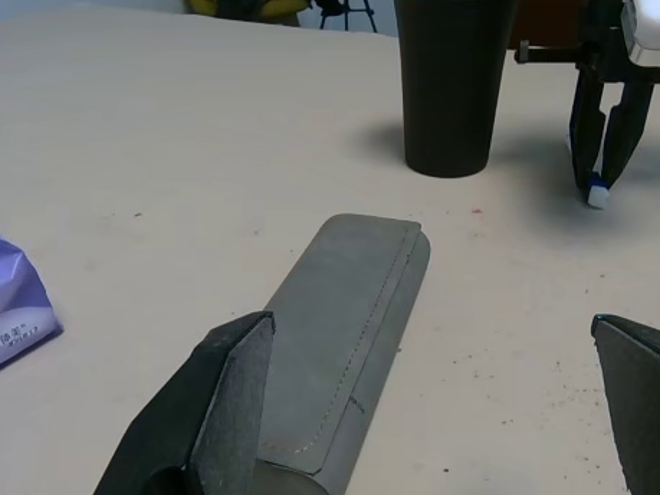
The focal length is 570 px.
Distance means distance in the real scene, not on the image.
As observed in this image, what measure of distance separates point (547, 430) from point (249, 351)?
140 millimetres

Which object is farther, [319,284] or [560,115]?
[560,115]

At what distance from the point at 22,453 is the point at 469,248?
0.745 feet

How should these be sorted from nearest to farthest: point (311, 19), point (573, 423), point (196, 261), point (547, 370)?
point (573, 423), point (547, 370), point (196, 261), point (311, 19)

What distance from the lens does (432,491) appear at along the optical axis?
0.182 meters

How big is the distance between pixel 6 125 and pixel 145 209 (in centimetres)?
24.3

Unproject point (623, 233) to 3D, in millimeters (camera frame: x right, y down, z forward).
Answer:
(169, -8, 312)

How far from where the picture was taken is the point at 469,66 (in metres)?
0.343

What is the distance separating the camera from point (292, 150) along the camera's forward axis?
44.4cm

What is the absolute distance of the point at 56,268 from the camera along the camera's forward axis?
31.8 centimetres

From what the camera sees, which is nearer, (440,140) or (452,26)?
(452,26)

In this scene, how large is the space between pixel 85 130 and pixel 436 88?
0.314 metres

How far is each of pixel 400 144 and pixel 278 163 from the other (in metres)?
0.098

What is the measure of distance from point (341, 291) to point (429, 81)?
0.178 m

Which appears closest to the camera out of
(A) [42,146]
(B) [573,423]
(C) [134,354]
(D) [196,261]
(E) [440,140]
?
(B) [573,423]

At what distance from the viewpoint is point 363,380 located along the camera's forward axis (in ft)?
0.657

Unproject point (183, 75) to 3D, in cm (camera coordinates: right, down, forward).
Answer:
(-15.9, -18.7, 64.3)

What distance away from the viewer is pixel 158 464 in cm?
7.7

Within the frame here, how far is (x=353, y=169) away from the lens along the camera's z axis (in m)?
0.410

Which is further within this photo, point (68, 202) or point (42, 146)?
point (42, 146)

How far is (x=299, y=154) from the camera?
0.435m

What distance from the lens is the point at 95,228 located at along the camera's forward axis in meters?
0.355

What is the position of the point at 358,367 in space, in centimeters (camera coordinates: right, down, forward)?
(1.1, 4.3, 20.1)
